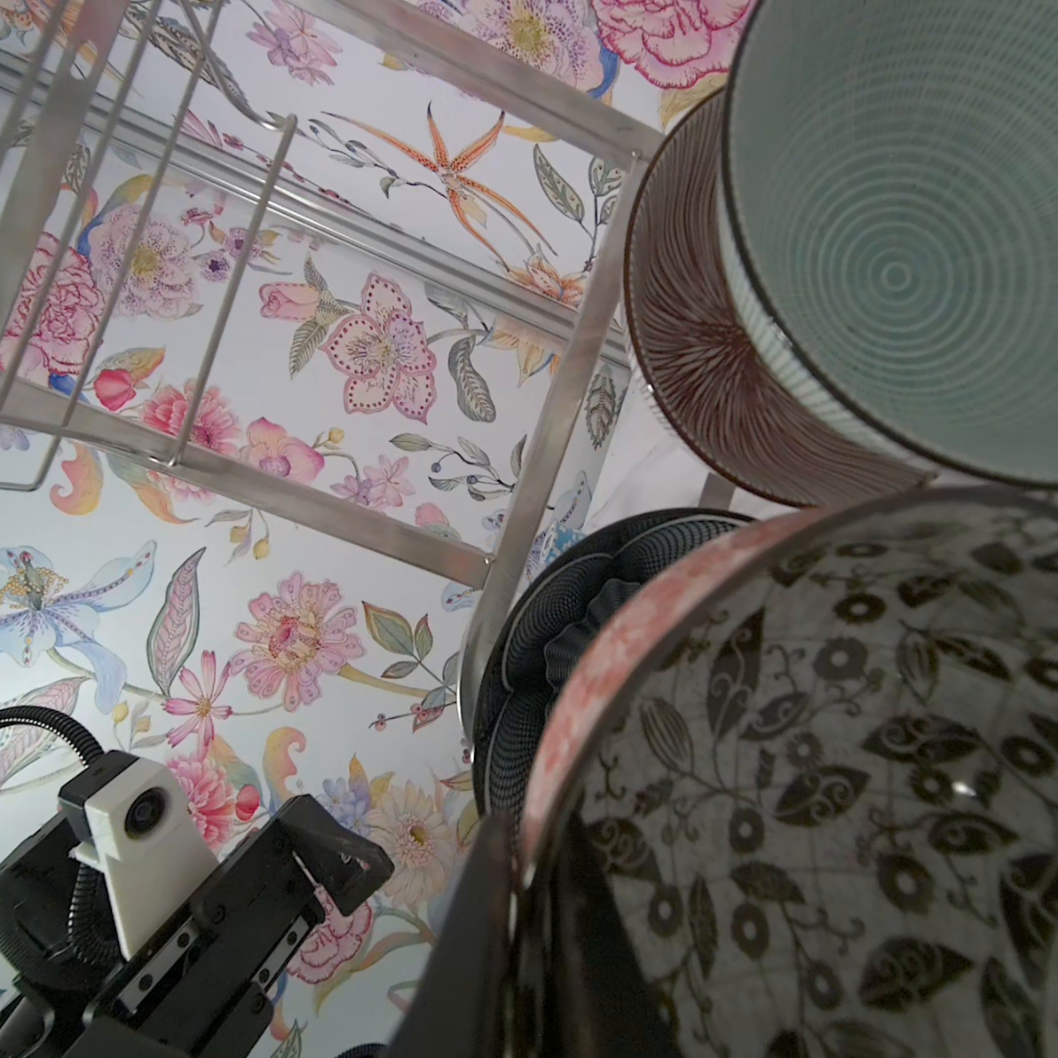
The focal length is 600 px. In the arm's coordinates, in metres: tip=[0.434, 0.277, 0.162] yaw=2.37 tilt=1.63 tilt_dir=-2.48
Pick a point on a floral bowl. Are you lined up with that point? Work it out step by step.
Floral bowl: at (891, 784)
Spot straight below the gripper: (1016, 1024)
Gap right in the image ≈ 0.019 m (measured in the arm's xy plane; from this camera angle, the point appears left of the landing spot)
Gap up in the image ≈ 0.028 m
Image right, in the arm's axes = (cos(yaw), sin(yaw)) = (cos(2.37), sin(2.37)) = (-0.717, 0.697)
Image up, in the arm's axes = (-sin(yaw), cos(yaw)) = (-0.697, -0.717)
Move = gap right * image right + gap up * image up = 0.019 * (-0.717, 0.697) + 0.028 * (-0.697, -0.717) = (-0.033, -0.007) m
Target = tip + move = (0.434, 0.277) + (-0.033, -0.007) = (0.401, 0.270) m
Distance to move = sqrt((-0.033)^2 + (-0.007)^2) = 0.034 m
Lined up (within 0.02 m)? 0.034 >= 0.02, so no
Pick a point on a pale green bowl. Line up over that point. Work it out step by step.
Pale green bowl: at (984, 240)
Spot straight below the gripper: (1016, 1024)
Gap right in the image ≈ 0.126 m (measured in the arm's xy plane; from this camera angle, the point appears left of the landing spot)
Gap up in the image ≈ 0.074 m
Image right, in the arm's axes = (cos(yaw), sin(yaw)) = (cos(2.37), sin(2.37)) = (-0.717, 0.697)
Image up, in the arm's axes = (-sin(yaw), cos(yaw)) = (-0.697, -0.717)
Move = gap right * image right + gap up * image up = 0.126 * (-0.717, 0.697) + 0.074 * (-0.697, -0.717) = (-0.142, 0.035) m
Target = tip + move = (0.434, 0.277) + (-0.142, 0.035) = (0.292, 0.312) m
Distance to move = sqrt((-0.142)^2 + 0.035^2) = 0.146 m
Lined up before moving (within 0.02 m)? 0.146 >= 0.02, so no
